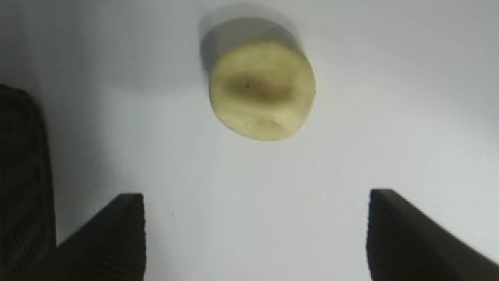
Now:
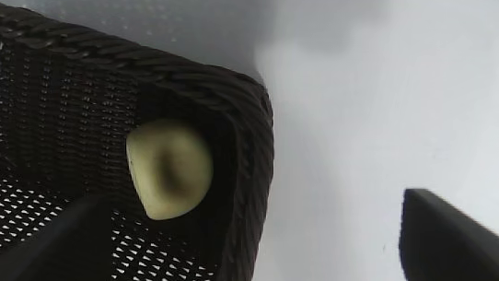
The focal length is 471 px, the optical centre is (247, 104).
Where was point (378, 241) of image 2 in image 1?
[164, 210]
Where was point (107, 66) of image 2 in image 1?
out of view
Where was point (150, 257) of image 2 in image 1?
out of view
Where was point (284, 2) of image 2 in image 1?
[17, 4]
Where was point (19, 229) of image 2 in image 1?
out of view
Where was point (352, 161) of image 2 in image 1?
[121, 141]
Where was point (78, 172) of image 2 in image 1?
out of view
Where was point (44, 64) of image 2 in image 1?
out of view
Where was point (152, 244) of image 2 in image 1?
out of view
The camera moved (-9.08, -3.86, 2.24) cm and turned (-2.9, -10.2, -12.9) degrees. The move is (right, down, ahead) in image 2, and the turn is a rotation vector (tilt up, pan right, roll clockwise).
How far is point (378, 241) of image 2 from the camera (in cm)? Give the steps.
Match in image 1: (164, 210)
Lens distortion: small
Without the rotation = (164, 210) rotated by (2.9, 10.2, 12.9) degrees = (230, 172)
Shift in x = 230 − 378 = -148 px
Pixels from centre = 230 − 247 = -17 px
Depth = (focal length × move right − pixels from centre × move ahead) ÷ shift = (471 × (-9.08) − (-17) × 2.24) ÷ (-148) = (-4276.68 − (-38.08)) ÷ (-148) = -4238.6 ÷ (-148) = 28.6 cm
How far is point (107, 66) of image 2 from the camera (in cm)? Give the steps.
Match in image 1: out of view, so can't triangulate
Depth ≈ 22.2 cm
